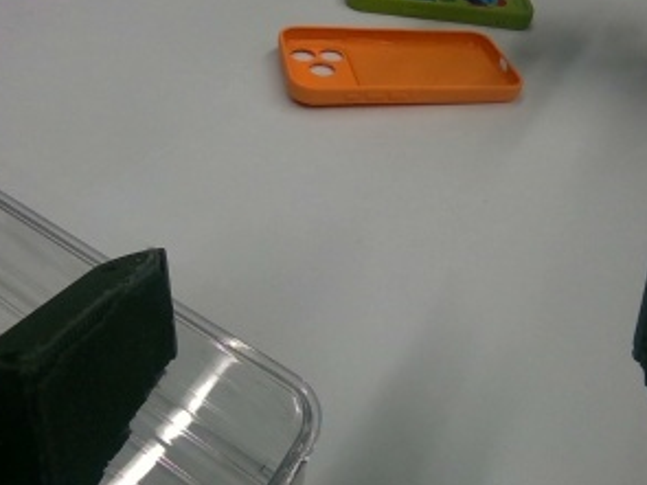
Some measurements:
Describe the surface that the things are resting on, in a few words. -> A smooth, plain white or light grey surface.
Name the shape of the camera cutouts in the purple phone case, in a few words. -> The case is orange; round cutouts.
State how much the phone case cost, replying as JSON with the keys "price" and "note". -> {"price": null, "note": "The price can't be told from the photo."}
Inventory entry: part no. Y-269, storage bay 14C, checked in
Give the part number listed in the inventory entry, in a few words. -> Y-269
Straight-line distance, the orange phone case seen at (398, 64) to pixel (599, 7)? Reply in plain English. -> They're about 233 millimetres apart.
